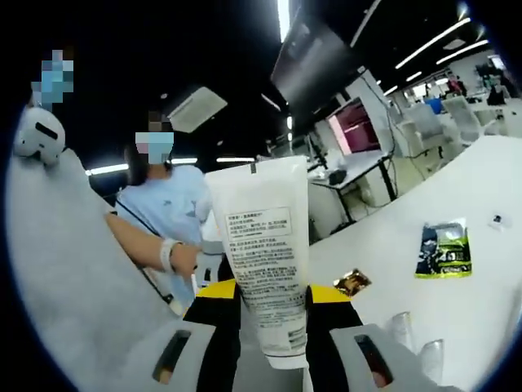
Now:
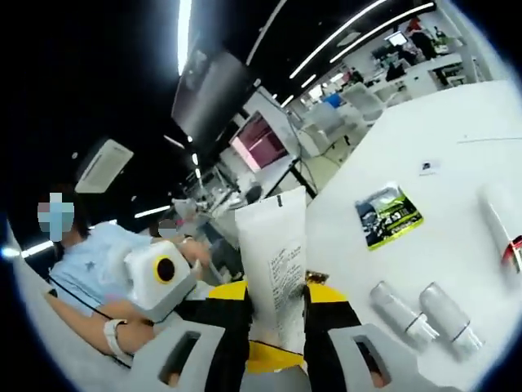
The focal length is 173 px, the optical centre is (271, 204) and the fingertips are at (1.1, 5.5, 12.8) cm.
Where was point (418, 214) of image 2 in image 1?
[469, 265]
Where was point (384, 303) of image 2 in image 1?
[400, 333]
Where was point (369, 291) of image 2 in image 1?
[393, 315]
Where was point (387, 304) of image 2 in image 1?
[401, 334]
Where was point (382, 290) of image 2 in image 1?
[404, 320]
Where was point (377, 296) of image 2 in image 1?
[398, 324]
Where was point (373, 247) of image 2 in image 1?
[418, 276]
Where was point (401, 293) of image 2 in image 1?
[415, 332]
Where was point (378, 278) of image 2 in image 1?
[409, 308]
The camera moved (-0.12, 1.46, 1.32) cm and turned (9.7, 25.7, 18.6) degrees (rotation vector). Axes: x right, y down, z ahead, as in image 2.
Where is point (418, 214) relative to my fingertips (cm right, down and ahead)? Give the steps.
Same point in image 1: (469, 265)
Lens distortion: too large to triangulate
Estimated depth: about 22.3 cm
Right of the camera: about 25.7 cm
Down from the camera: about 1.8 cm
From the fingertips = (right, down, depth) - fingertips = (25.7, 1.8, 22.3) - (1.1, 5.5, 12.8) = (24.6, -3.7, 9.5) cm
Between the fingers? no
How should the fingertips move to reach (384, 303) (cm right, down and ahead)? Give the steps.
Same point in image 1: (400, 333)
Lens distortion: too large to triangulate
Estimated depth: about 15.0 cm
Right of the camera: about 13.6 cm
Down from the camera: about 11.9 cm
From the fingertips = (right, down, depth) - fingertips = (13.6, 11.9, 15.0) - (1.1, 5.5, 12.8) = (12.5, 6.4, 2.2) cm
Between the fingers? no
